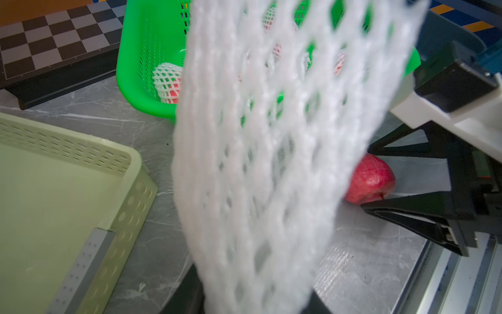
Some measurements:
Input: If the camera image were mistakenly flipped horizontally, would the bare red apple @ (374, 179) appear to the right or left of the gripper?
Output: Left.
Input: If this image were displayed mirrored, would the part of the checkerboard @ (44, 43) show up on the right or left half?
Output: Right.
Input: Which direction, right or left, would you tug the bare red apple to get it nearer the middle of the image?
Output: Left.
